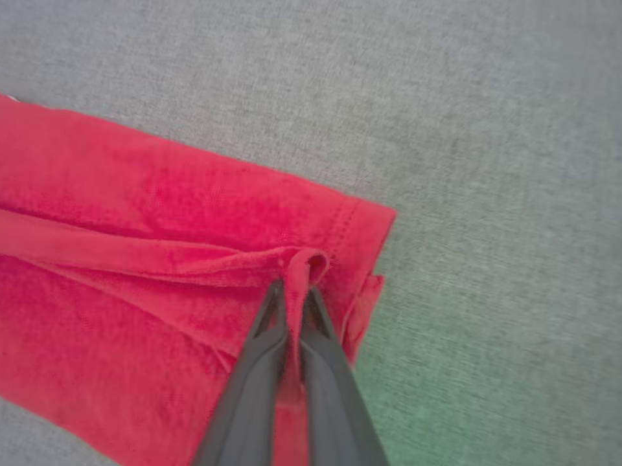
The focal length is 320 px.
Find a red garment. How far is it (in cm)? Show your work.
Pixel: (85, 243)
Edge pixels: (55, 422), (140, 132)
Size in the image = √((140 - 55)² + (422 - 132)²) = 302 px
True size ≈ 11.7 cm
Depth = focal length × true size / size in the image = 320 × 11.7 / 302 = 12.4 cm
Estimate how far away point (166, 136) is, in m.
0.14
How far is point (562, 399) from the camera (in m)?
0.11
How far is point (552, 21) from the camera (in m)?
0.14
